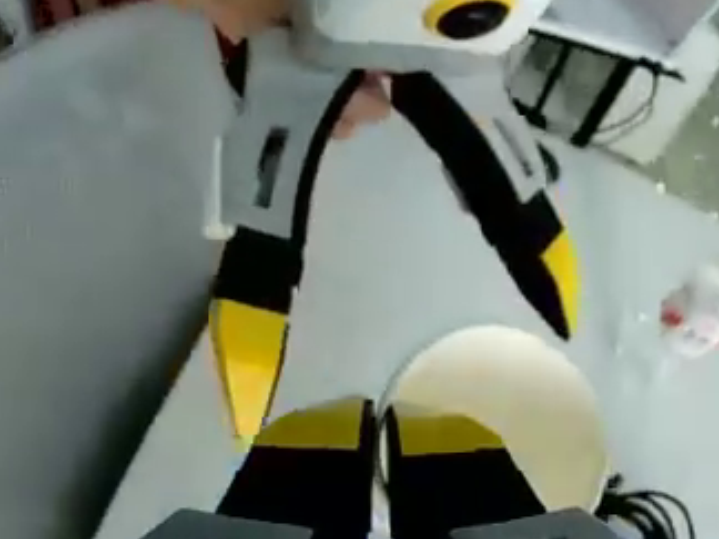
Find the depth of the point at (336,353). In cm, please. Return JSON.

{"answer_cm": 32.4}

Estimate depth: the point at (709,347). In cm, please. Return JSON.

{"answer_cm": 29.1}

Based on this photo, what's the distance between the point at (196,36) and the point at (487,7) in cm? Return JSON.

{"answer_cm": 21.2}

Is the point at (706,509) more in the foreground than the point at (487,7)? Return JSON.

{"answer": false}

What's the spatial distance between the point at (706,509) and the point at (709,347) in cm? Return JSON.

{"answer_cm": 16.0}

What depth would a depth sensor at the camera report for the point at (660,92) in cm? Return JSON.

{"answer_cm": 156.7}

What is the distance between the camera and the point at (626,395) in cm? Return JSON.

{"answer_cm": 34.8}

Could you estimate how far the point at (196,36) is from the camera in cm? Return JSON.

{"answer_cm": 25.2}

